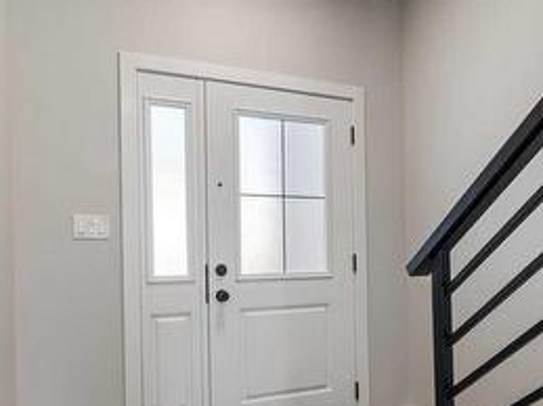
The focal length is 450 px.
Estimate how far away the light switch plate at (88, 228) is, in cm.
220.9
